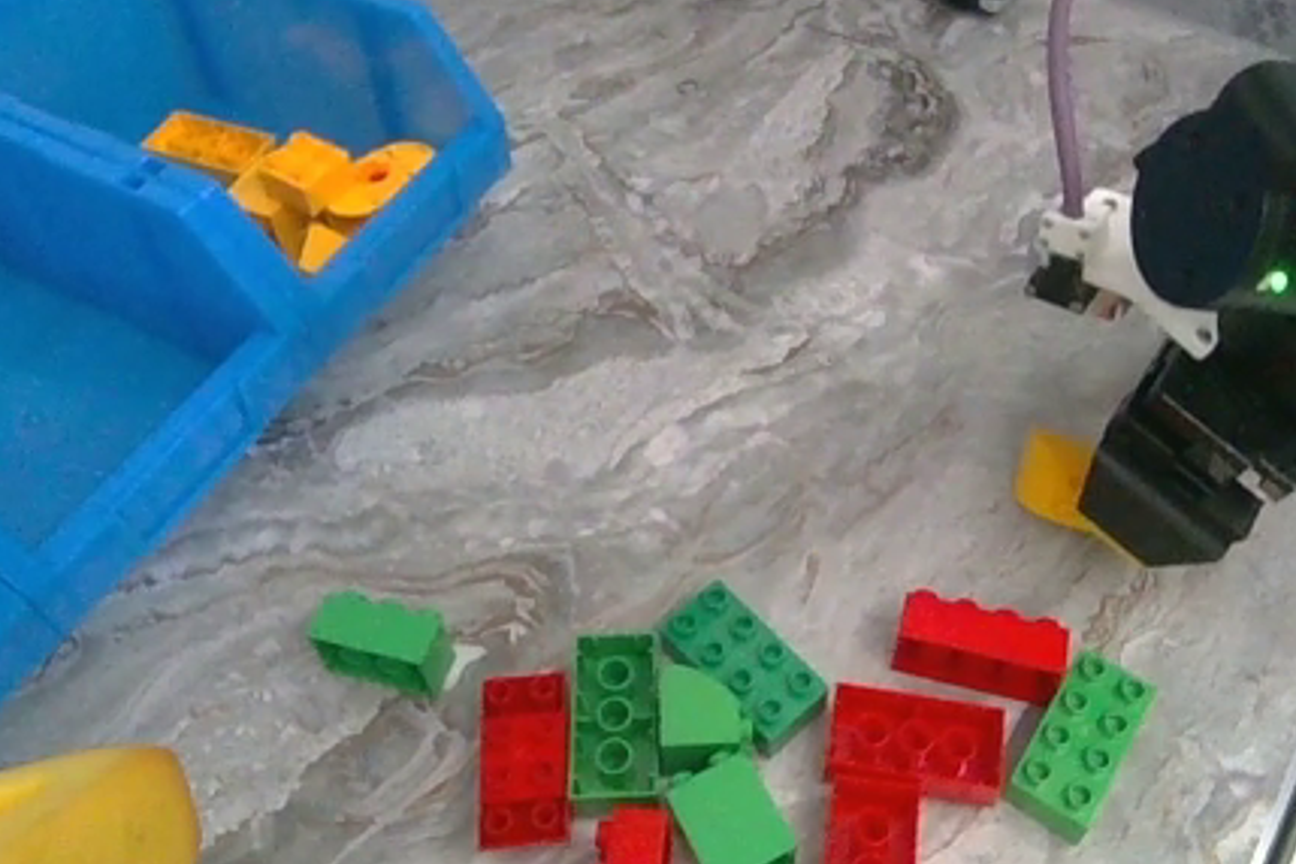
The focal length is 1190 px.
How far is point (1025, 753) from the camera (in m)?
0.432
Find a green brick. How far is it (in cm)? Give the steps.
Location: (1064, 771)
Edges: (1040, 821), (1123, 670)
Size in the image = √((1123 - 1040)² + (821 - 670)²) = 172 px
Physical size ≈ 6.6 cm
Depth = focal length × physical size / size in the image = 1190 × 6.6 / 172 = 45.7 cm
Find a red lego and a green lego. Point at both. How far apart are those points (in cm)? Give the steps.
Red lego: pixel (998, 651), depth ≈ 44.6 cm
Green lego: pixel (379, 641), depth ≈ 44.4 cm
Difference across the image ≈ 23.3 cm
Depth difference = 44.6 - 44.4 = 0.2 cm
Straight-line distance = √(difference across the image² + depth difference²) = √(23.3² + 0.2²) = 23.3 cm
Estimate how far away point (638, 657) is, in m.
0.461
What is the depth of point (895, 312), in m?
0.595
